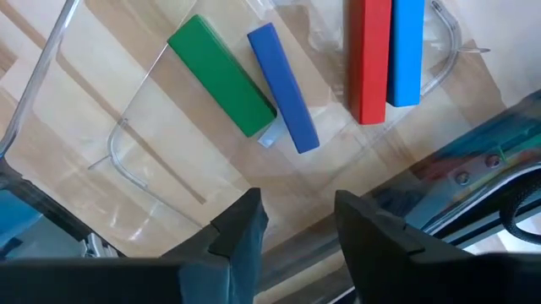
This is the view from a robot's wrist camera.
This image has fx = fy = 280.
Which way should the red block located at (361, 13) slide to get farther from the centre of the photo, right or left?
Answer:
right
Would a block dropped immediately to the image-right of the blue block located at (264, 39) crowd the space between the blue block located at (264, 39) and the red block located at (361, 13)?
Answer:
yes
